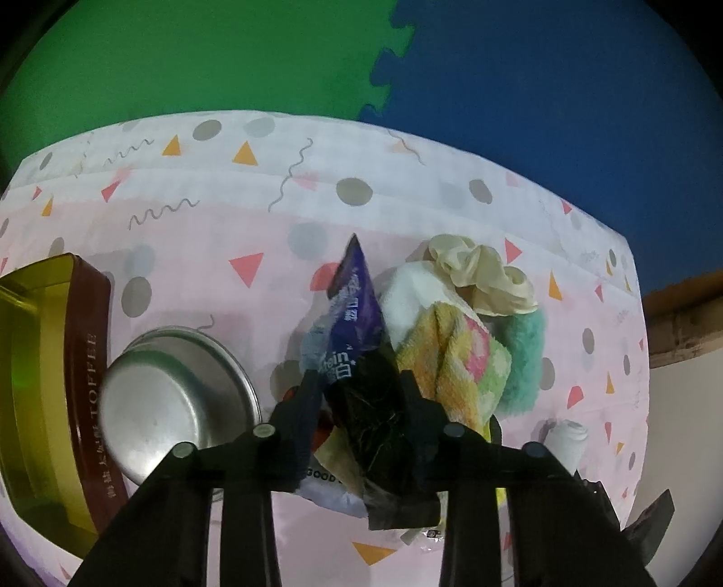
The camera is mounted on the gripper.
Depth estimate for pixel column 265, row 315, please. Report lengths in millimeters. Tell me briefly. Pixel column 265, row 315 is at a depth of 185 mm.
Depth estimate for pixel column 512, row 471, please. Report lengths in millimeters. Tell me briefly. Pixel column 512, row 471 is at a depth of 58 mm.
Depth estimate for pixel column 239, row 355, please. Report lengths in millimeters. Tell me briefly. Pixel column 239, row 355 is at a depth of 174 mm.
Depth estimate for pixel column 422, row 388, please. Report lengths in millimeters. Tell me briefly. Pixel column 422, row 388 is at a depth of 140 mm.
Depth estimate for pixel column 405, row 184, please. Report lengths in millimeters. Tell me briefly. Pixel column 405, row 184 is at a depth of 238 mm.
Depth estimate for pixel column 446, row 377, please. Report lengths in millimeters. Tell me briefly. Pixel column 446, row 377 is at a depth of 137 mm.
